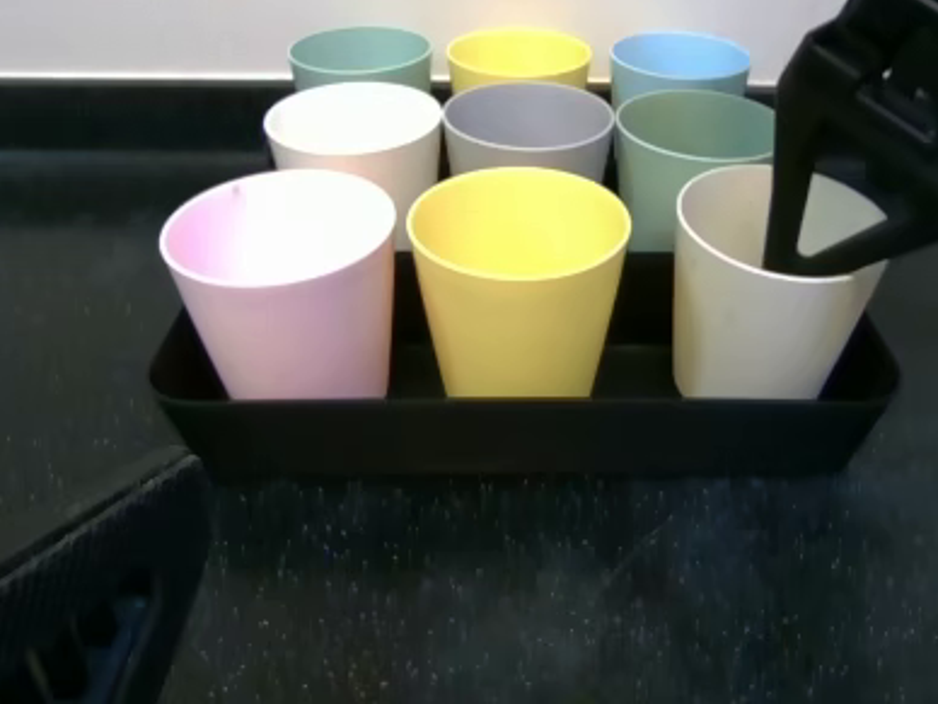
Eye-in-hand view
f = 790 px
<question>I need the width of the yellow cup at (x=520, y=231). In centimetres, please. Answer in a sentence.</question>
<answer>To grasp the yellow cup at (x=520, y=231), the gripper must open about 6.3 cm.</answer>
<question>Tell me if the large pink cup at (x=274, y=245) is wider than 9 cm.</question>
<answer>no</answer>
